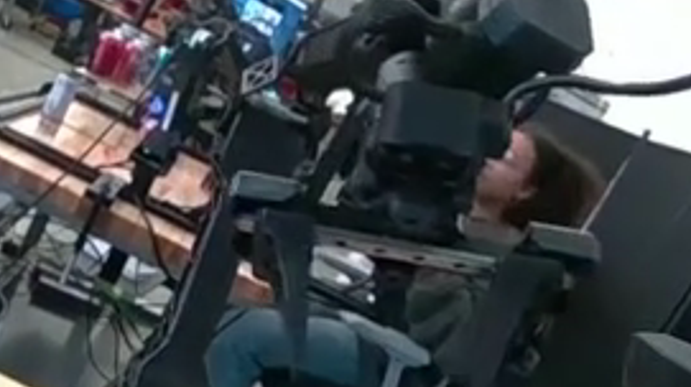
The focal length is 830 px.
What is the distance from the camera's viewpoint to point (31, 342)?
248.2cm

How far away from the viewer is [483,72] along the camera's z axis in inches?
17.34

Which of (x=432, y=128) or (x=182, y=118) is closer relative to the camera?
(x=432, y=128)

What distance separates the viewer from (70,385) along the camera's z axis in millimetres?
2335

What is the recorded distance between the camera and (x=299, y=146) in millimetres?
742

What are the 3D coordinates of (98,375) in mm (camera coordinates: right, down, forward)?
(-790, 581, 2531)

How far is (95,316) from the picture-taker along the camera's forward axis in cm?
266.4

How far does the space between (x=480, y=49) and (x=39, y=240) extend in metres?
2.55

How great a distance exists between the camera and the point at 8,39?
529.5 cm

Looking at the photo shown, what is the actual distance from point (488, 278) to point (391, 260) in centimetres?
5.2

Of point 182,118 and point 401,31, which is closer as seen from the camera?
point 401,31

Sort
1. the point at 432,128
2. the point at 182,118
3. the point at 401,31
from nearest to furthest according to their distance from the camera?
1. the point at 432,128
2. the point at 401,31
3. the point at 182,118

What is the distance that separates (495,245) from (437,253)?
0.096ft

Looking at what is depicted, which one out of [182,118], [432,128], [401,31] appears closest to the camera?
[432,128]

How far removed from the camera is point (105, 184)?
5.736ft

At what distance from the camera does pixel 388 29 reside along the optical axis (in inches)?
20.31

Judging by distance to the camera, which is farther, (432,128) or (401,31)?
(401,31)

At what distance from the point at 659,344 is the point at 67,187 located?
169.3 cm

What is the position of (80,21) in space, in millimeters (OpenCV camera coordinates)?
(-1695, -1099, 5146)

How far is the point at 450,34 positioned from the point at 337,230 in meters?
0.12

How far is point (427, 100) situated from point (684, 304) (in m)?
0.41

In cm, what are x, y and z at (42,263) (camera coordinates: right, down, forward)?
(-103.2, 23.7, 269.1)

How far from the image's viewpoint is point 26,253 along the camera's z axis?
2.73m
